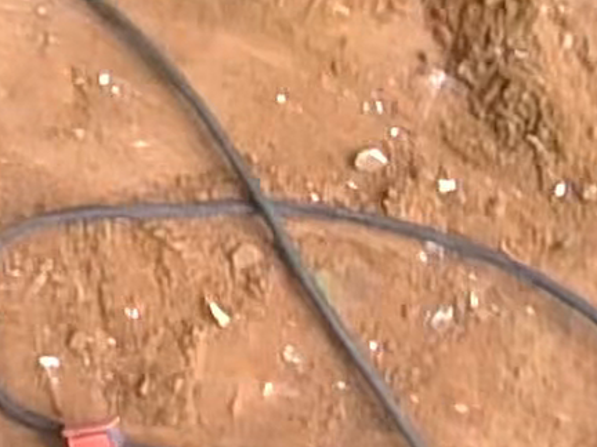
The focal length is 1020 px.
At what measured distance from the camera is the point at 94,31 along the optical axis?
2.581 feet

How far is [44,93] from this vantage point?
0.77 meters

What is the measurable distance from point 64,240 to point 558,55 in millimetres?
393

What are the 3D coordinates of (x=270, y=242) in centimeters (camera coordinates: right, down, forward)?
(-2.1, 1.4, 74.2)

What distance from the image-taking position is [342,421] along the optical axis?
71.9 cm

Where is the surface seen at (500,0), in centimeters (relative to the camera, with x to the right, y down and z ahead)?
(14.8, -16.2, 75.7)

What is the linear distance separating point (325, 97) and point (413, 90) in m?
0.07

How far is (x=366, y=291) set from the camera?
741mm

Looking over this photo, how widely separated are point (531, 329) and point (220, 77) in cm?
29.8

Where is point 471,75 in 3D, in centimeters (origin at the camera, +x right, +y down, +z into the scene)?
(12.9, -10.9, 76.6)

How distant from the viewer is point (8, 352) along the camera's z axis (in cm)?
71.7

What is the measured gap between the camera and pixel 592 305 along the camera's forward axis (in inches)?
29.30

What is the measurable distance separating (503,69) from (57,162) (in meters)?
0.34

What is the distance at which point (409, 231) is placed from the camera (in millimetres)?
742

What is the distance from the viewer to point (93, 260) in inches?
28.91

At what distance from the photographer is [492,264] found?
2.471 ft

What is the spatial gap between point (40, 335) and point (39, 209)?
3.76 inches

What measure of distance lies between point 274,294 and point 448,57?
22.1 centimetres
